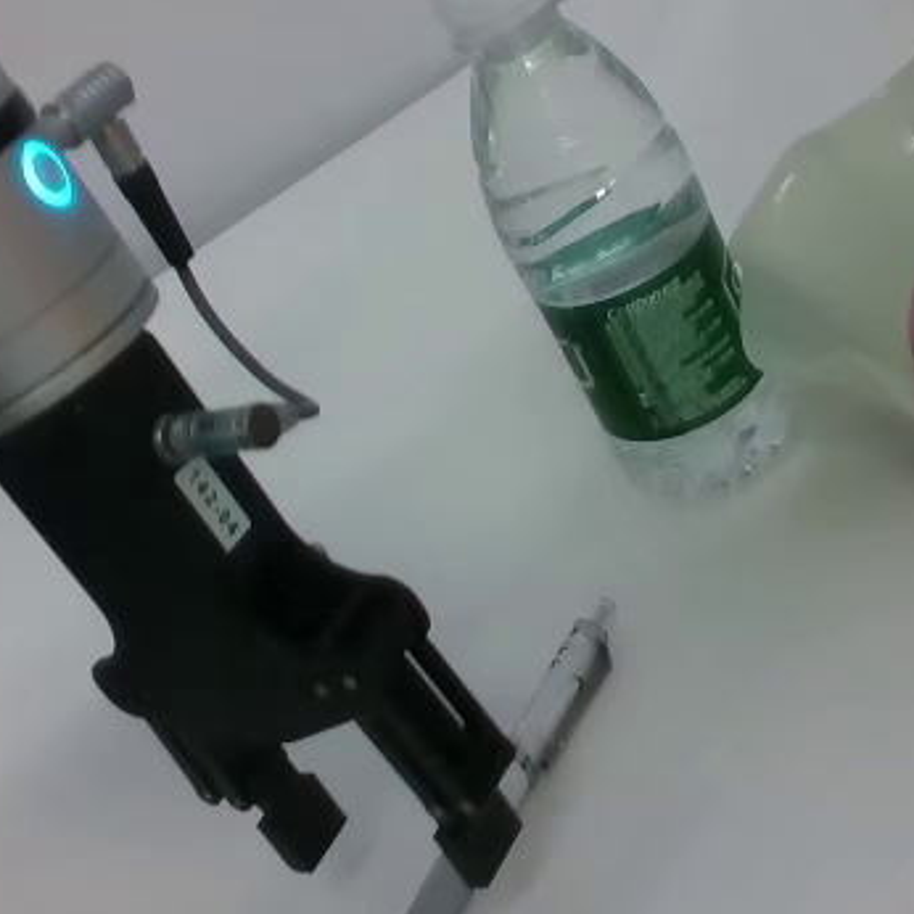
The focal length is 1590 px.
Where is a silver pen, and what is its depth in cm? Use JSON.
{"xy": [548, 722], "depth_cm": 44.6}
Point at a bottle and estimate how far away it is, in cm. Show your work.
Pixel: (590, 180)
Edge pixels: (514, 261), (691, 172)
Size in the image = √((691 − 514)² + (261 − 172)²) = 198 px
Real size ≈ 5.7 cm
Depth = focal length × real size ÷ size in the image = 1590 × 5.7 ÷ 198 = 45.8 cm
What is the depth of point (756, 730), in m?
0.42
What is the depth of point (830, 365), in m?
0.44
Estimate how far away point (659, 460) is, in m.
0.49
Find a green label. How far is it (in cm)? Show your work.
Pixel: (659, 363)
Edge pixels: (585, 385), (738, 306)
Size in the image = √((738 − 585)² + (385 − 306)²) = 172 px
Real size ≈ 5.1 cm
Depth = focal length × real size ÷ size in the image = 1590 × 5.1 ÷ 172 = 47.1 cm
